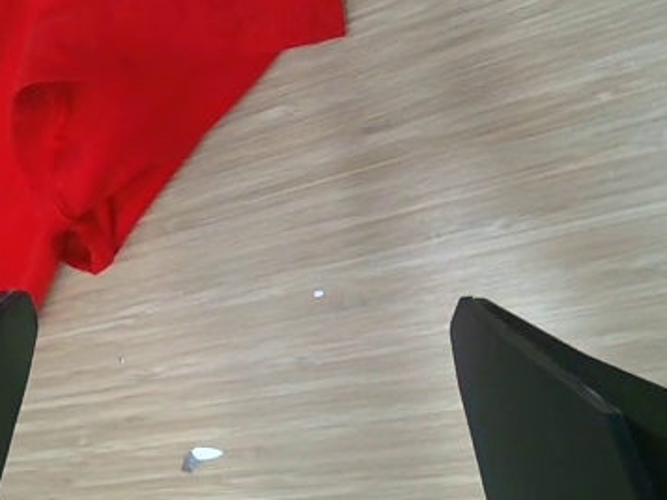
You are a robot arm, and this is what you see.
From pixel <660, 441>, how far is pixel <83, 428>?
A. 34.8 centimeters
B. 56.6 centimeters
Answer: A
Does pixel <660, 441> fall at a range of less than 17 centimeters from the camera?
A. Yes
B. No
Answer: A
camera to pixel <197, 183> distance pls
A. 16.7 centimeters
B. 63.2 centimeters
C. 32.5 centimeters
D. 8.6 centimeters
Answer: C
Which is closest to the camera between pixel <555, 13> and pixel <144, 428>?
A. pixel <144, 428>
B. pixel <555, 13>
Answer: B
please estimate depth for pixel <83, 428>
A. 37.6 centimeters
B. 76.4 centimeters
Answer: A
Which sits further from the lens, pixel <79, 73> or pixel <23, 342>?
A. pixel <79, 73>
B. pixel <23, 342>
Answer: A
